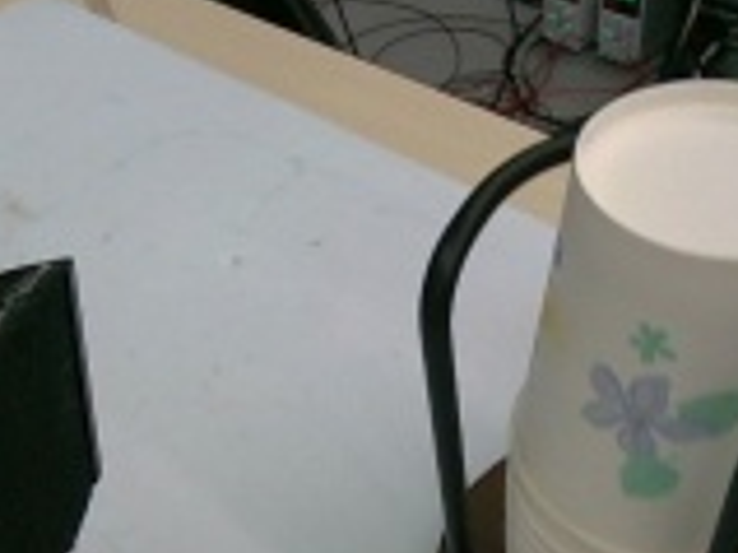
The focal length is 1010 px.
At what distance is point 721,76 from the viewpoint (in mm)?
1602

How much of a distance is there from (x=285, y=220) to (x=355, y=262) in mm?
41

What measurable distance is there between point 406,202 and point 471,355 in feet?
0.306

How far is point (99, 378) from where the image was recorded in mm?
358

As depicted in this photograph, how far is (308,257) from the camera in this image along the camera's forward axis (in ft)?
1.312

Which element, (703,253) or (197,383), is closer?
(703,253)

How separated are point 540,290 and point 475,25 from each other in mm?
1612

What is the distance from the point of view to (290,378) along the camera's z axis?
0.351m

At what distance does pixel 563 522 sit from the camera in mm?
221

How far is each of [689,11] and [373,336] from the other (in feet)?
4.570

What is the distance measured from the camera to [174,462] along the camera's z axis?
32.7cm

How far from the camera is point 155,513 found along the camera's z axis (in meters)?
0.311

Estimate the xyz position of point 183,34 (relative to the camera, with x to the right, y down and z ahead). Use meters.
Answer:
(-0.104, -0.134, 0.581)

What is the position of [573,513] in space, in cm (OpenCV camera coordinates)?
(4.5, 5.2, 21.9)

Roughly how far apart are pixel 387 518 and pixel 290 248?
5.42 inches

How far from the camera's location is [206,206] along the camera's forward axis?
0.431 meters

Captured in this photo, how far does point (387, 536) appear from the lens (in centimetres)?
29.9

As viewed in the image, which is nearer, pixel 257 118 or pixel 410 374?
pixel 410 374

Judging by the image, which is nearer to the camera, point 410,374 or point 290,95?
point 410,374

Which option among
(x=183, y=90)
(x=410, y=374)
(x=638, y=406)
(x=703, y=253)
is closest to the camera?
(x=703, y=253)

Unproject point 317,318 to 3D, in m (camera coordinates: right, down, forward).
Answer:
(-0.019, 0.016, 0.373)

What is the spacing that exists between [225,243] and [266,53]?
18.7 cm

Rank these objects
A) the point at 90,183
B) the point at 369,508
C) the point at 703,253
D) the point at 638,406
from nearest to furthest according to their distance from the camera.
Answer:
the point at 703,253 < the point at 638,406 < the point at 369,508 < the point at 90,183
